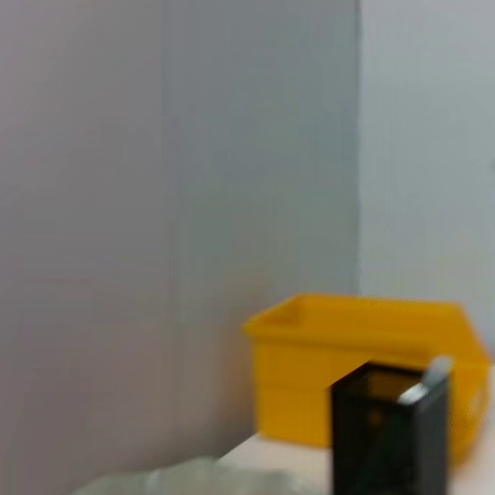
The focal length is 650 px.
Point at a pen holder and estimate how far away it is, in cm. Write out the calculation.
Pixel: (385, 436)
Opposite edges: (331, 426), (448, 426)
Span in the image = 448 - 331 = 117 px
True span ~ 8.8 cm
Distance = focal length * true span / span in the image = 650 * 8.8 / 117 = 48.9 cm
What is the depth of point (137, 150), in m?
0.56
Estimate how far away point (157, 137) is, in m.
0.58
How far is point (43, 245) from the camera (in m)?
0.48
